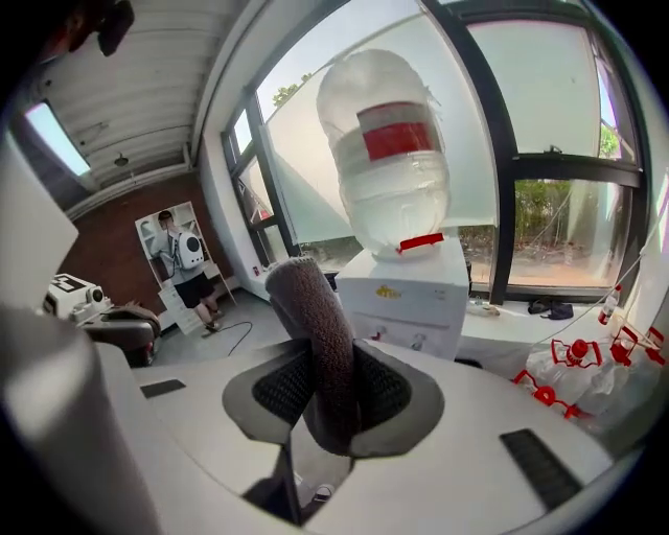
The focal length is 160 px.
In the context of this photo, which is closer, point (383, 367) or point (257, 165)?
point (383, 367)

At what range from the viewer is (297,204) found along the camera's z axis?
141.3 centimetres

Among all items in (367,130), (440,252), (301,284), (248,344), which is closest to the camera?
(301,284)

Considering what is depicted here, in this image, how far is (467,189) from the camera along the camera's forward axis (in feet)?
1.93

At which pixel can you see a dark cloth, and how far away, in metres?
(319, 335), 0.084 metres

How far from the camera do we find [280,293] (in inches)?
3.72

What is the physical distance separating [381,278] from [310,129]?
1249 millimetres

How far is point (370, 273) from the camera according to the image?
36.5 cm

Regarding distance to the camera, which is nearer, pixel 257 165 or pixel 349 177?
pixel 349 177

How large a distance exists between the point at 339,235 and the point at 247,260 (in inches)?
65.27

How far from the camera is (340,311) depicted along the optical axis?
0.09 metres

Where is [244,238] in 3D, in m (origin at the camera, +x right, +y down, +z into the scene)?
(-1.355, -0.376, 2.148)

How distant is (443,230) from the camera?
2.568 feet

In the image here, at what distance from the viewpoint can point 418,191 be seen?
0.856ft

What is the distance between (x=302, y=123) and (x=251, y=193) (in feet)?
4.10

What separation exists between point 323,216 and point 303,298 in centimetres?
126.6

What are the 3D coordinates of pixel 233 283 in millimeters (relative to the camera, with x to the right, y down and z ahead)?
(-2049, 396, 2862)

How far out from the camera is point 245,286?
8.759 feet
